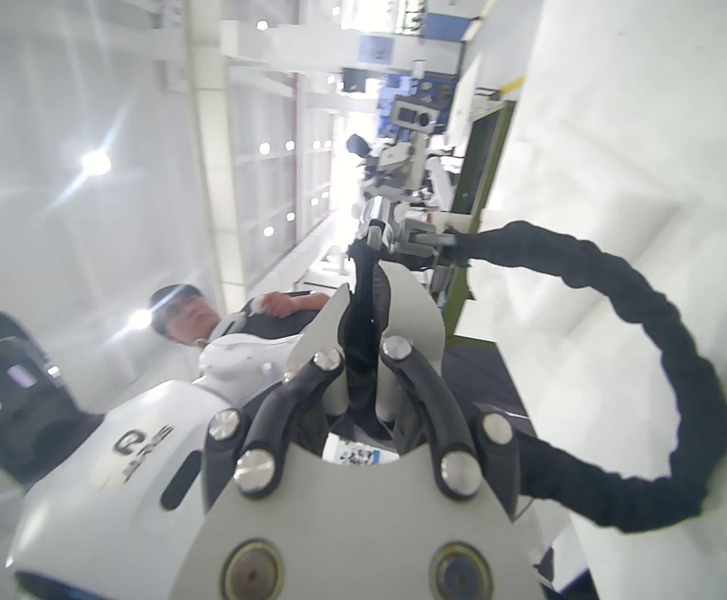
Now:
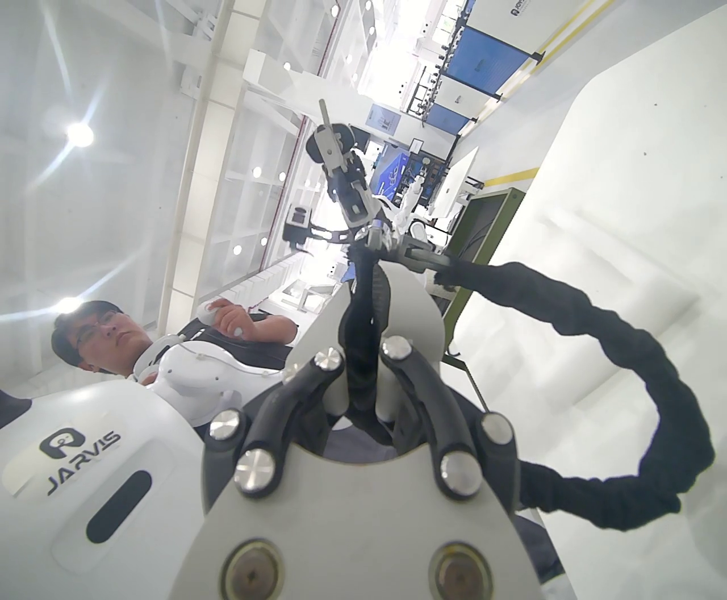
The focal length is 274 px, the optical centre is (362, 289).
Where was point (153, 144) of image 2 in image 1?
[161, 152]
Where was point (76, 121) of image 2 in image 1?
[91, 151]
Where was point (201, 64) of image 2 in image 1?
[178, 55]
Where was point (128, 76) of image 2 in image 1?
[117, 93]
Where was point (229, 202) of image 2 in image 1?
[247, 187]
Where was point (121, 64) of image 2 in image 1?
[106, 83]
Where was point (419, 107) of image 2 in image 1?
[413, 21]
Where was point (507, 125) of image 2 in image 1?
[517, 13]
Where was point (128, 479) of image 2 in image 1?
[186, 458]
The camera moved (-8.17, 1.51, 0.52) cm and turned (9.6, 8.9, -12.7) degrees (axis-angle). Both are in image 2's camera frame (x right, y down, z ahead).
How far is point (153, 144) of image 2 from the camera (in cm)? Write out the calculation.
Match in image 1: (161, 152)
Lens distortion: too large to triangulate
Estimated depth ≈ 340.8 cm
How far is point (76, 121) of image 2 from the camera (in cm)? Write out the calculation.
Match in image 1: (91, 151)
Lens distortion: too large to triangulate
Estimated depth ≈ 253.3 cm
